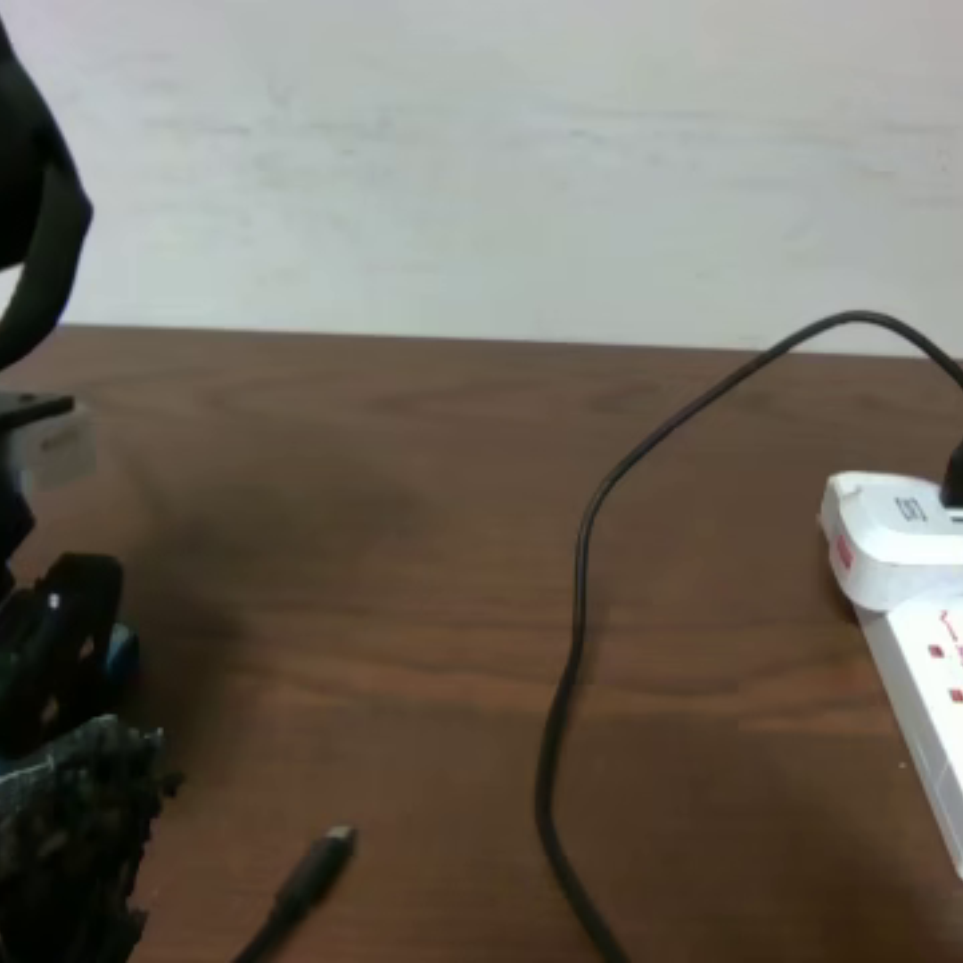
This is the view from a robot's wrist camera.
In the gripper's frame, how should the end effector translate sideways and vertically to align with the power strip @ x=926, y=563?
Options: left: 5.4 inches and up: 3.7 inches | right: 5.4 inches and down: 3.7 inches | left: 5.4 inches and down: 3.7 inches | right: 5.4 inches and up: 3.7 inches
right: 5.4 inches and down: 3.7 inches

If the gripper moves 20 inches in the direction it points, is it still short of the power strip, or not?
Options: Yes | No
No

